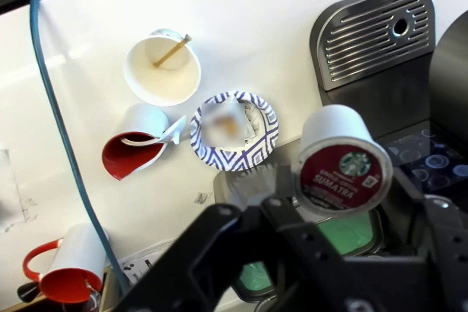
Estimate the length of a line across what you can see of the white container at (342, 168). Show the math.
Actual span ~ 4.6 cm
Edges: (299, 150), (392, 176)
Apparent span = sqrt((392 - 299)**2 + (176 - 150)**2) = 97 px
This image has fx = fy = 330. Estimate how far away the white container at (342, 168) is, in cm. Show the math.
Distance from the camera = focal length * actual span / apparent span = 330 * 4.6 / 97 = 15.6 cm
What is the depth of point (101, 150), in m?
0.55
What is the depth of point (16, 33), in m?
0.43
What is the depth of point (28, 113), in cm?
48.9
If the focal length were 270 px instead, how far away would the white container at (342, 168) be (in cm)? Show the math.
Distance from the camera = focal length * actual span / apparent span = 270 * 4.6 / 97 = 12.8 cm
